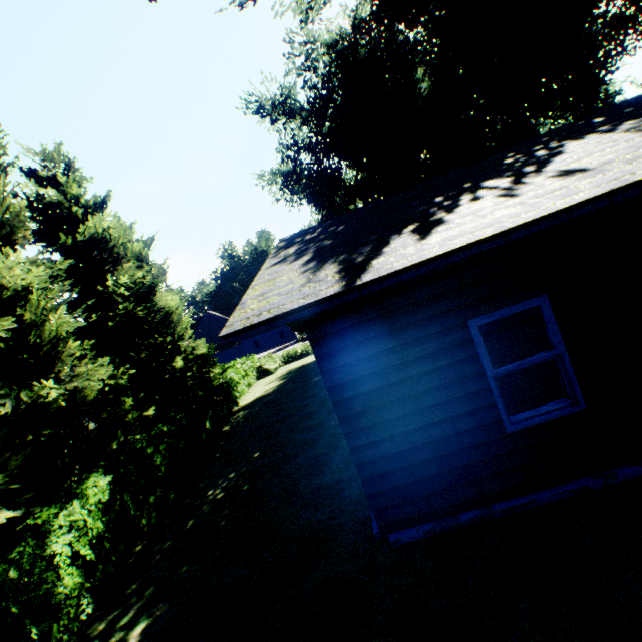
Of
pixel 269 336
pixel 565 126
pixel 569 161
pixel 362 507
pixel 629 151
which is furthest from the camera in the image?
pixel 269 336

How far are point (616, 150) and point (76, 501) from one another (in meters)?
9.86

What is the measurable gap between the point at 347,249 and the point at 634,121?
5303mm

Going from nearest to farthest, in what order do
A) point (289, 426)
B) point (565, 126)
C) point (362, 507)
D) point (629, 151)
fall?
point (629, 151), point (362, 507), point (565, 126), point (289, 426)

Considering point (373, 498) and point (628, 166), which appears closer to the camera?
point (628, 166)

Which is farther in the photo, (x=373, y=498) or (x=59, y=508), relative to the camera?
(x=59, y=508)

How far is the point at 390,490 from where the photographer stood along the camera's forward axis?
4.49 metres

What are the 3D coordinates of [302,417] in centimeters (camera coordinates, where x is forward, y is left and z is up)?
(1191, 69, -359)

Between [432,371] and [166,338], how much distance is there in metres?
13.3

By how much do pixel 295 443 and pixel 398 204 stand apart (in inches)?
284

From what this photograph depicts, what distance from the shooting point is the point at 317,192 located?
24.8m

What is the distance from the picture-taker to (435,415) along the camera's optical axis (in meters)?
4.37

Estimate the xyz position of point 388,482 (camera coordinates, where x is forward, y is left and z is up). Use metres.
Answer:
(4.48, -0.95, -2.25)

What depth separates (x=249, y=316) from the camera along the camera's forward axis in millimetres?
3412

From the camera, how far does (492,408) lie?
14.1ft

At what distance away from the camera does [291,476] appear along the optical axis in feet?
25.2

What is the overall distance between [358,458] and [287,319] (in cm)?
249

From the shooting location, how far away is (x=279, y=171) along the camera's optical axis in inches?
1007

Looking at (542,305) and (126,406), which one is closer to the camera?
(542,305)

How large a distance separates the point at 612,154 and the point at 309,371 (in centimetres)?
1854

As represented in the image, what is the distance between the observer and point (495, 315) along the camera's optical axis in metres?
4.20

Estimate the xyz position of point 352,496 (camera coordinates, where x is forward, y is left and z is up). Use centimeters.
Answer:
(605, -60, -330)

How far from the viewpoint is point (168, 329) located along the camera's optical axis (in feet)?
60.3
